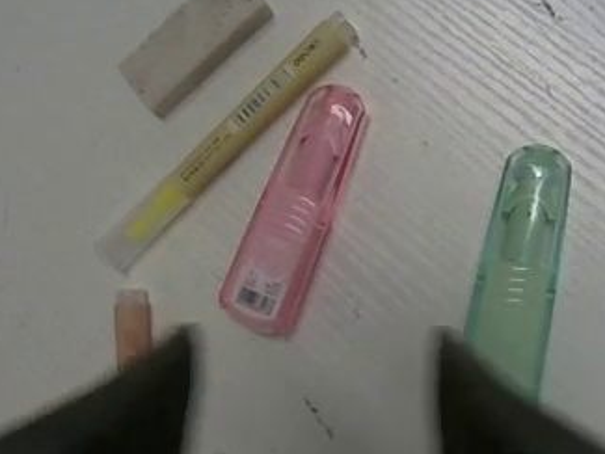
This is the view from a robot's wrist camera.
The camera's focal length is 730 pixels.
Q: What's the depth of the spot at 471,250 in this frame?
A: 236 mm
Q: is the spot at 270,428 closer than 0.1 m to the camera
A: nope
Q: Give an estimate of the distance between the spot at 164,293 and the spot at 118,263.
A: 21 mm
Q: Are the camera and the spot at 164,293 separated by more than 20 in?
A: nope
